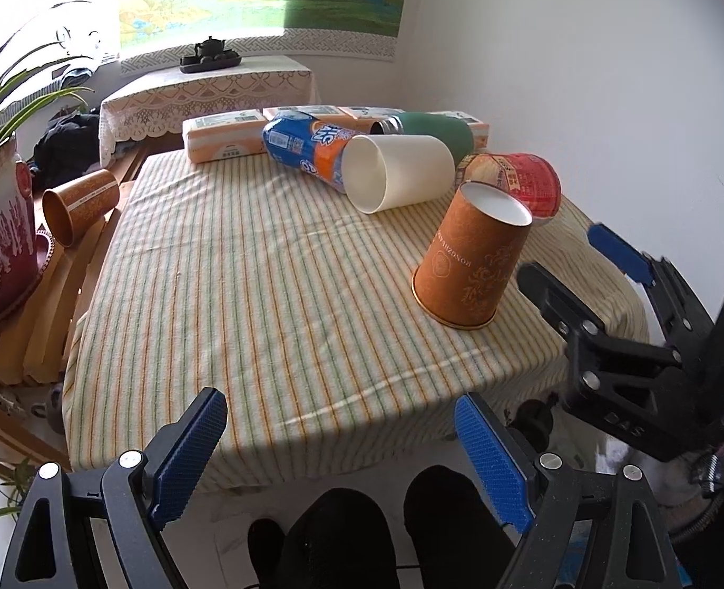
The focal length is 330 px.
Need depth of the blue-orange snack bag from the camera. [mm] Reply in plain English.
About 295 millimeters from the camera.

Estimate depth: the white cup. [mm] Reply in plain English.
It's roughly 262 millimeters from the lens.

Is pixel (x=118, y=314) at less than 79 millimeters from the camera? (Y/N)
N

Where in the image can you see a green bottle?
(x=432, y=126)

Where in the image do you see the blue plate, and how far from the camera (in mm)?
This photo doesn't show any blue plate.

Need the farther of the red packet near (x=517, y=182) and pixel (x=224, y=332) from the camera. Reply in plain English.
The red packet near (x=517, y=182) is deeper.

